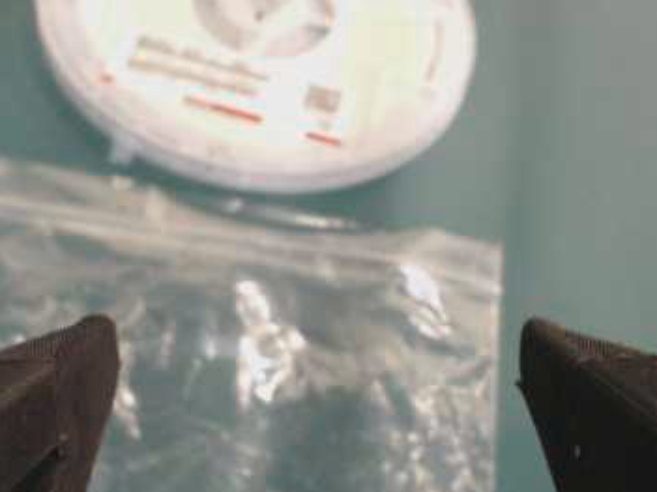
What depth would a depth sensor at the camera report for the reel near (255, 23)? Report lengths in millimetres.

approx. 478 millimetres

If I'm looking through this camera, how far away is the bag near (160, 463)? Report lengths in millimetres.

approx. 363 millimetres

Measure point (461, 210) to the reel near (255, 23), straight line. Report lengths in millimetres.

approx. 113 millimetres

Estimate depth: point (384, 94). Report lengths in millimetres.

approx. 466 millimetres

